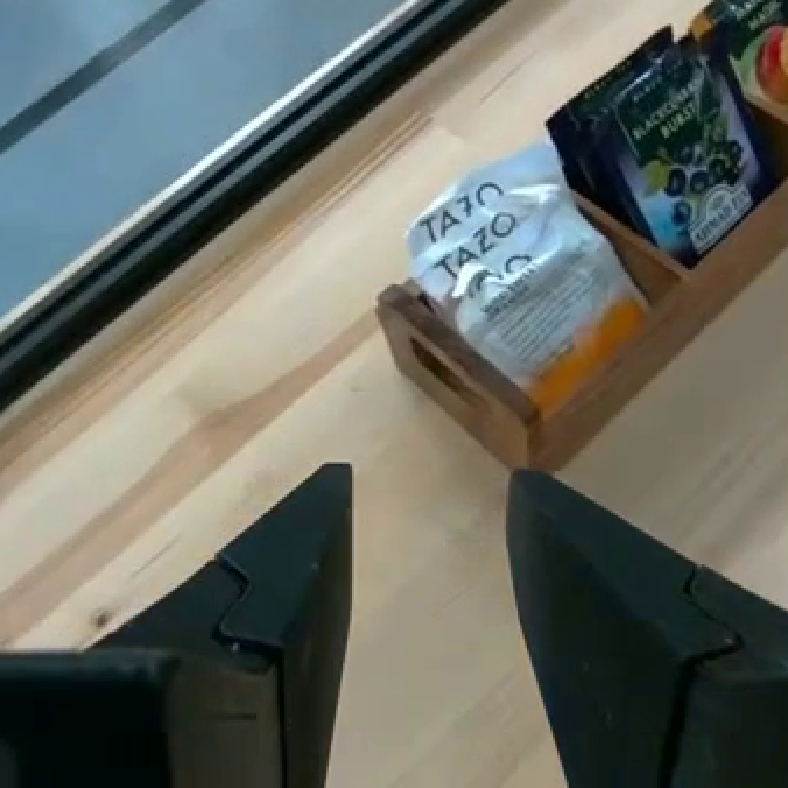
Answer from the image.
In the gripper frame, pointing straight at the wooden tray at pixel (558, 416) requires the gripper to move down.
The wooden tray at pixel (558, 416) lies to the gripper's right.
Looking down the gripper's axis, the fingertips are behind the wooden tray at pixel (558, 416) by 0.139 m.
